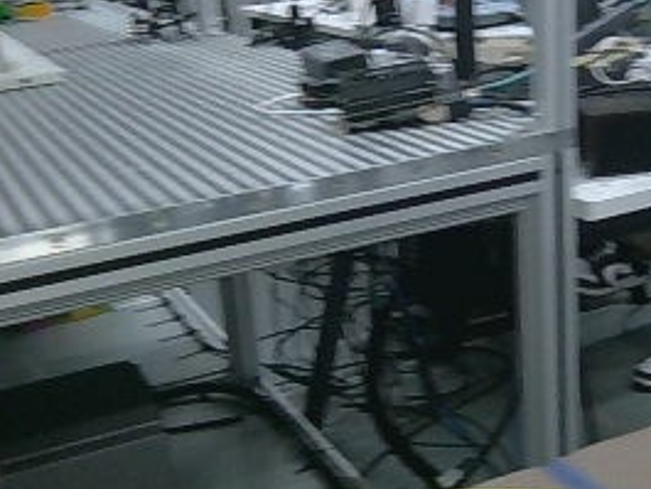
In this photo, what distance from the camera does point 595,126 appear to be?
109.2 cm

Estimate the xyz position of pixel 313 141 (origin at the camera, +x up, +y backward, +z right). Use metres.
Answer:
(0.103, -1.147, -0.012)

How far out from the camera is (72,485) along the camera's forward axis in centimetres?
124.0

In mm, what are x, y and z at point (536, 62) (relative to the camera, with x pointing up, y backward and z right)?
(157, -974, 182)

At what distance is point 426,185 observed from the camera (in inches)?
38.24

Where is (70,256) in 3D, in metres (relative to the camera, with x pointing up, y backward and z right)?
(-0.010, -0.915, -0.197)

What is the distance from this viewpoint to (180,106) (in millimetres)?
1407

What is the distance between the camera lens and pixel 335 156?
3.549 ft

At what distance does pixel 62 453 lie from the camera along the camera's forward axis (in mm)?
1228

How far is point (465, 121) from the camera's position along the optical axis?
3.808 feet

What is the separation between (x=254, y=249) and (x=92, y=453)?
416mm

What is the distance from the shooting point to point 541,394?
107.3 centimetres

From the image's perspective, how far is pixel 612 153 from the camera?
1100 mm
